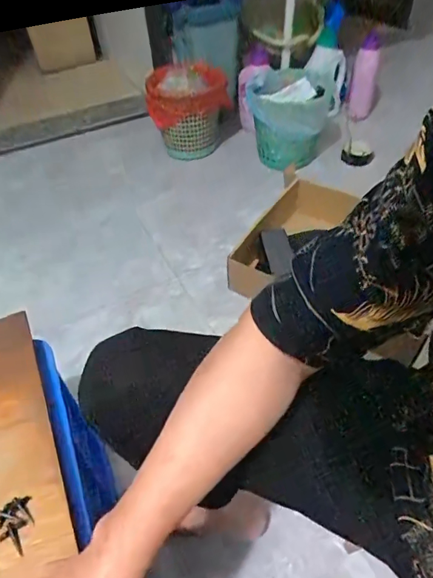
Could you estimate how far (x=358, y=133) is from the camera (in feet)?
4.168

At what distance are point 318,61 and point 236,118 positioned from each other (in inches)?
14.41

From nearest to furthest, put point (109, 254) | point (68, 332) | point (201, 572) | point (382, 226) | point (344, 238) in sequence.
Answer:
point (382, 226)
point (344, 238)
point (201, 572)
point (68, 332)
point (109, 254)

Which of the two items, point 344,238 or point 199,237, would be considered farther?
point 199,237

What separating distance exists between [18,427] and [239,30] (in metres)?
1.315

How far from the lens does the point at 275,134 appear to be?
1171mm

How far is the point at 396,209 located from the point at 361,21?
131.1 cm

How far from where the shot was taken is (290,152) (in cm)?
119.7

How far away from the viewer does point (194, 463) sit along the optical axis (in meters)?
0.318

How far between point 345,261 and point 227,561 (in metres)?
0.563

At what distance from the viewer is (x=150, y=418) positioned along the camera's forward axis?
0.453 m

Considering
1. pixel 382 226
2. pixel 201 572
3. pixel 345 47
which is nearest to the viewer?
pixel 382 226

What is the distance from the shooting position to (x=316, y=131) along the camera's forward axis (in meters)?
1.231

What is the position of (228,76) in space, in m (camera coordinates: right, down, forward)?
(0.041, -0.703, 1.413)

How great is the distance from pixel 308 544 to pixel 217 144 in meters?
1.251

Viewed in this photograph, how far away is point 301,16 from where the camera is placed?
49.42 inches

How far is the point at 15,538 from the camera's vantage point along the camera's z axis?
0.405 m

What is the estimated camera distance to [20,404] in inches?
19.85

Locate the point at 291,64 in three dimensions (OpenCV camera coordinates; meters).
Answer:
(0.226, -0.677, 1.291)

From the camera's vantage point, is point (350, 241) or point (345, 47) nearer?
point (350, 241)

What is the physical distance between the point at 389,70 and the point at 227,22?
1.654 feet

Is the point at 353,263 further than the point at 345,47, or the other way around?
the point at 345,47

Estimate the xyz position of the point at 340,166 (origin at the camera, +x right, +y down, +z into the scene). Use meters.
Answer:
(0.408, -0.404, 1.406)
